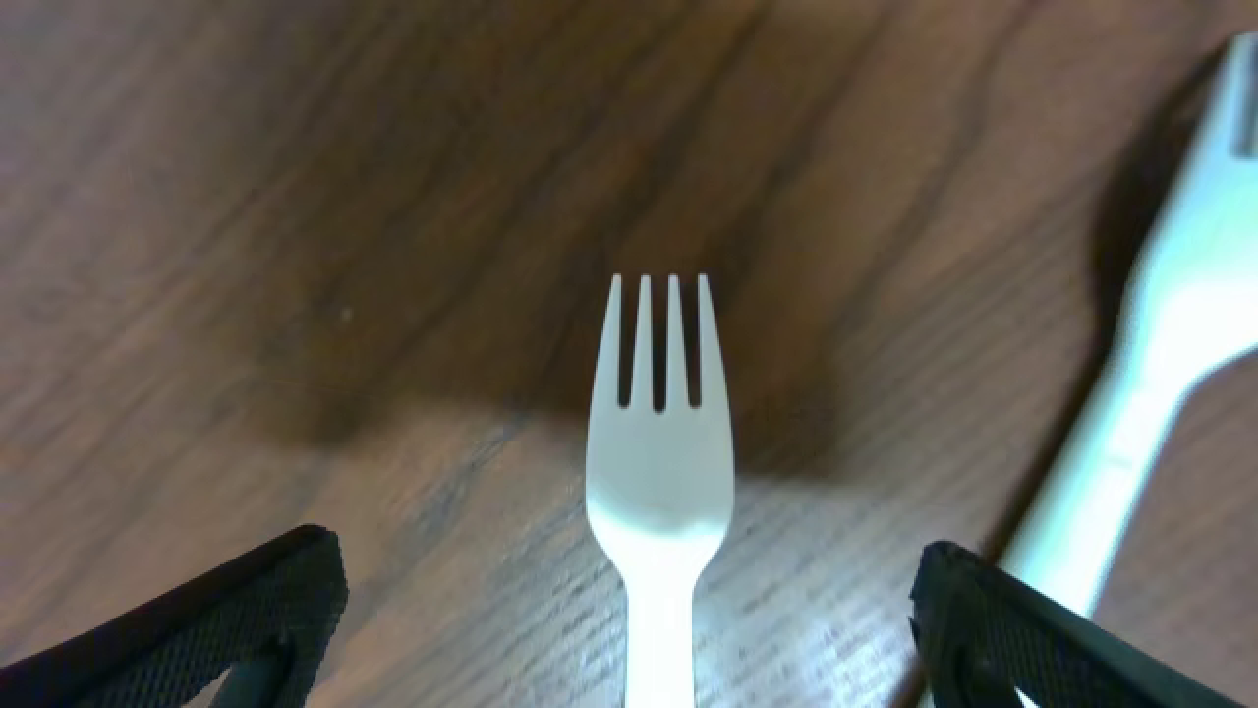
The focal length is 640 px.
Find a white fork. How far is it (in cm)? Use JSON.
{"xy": [657, 453], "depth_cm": 10.9}
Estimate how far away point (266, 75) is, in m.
0.12
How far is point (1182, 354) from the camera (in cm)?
10.5
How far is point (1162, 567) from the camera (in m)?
0.12
